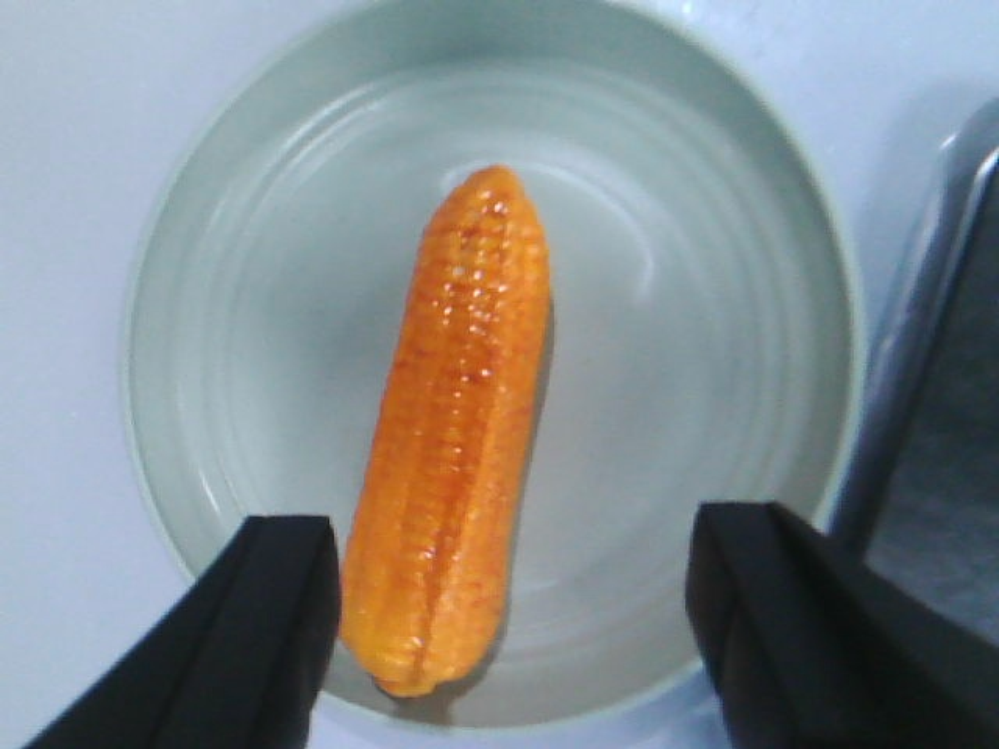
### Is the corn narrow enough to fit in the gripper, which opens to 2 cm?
no

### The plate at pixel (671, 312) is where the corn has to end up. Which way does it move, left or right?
right

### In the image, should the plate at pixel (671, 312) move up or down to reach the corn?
down

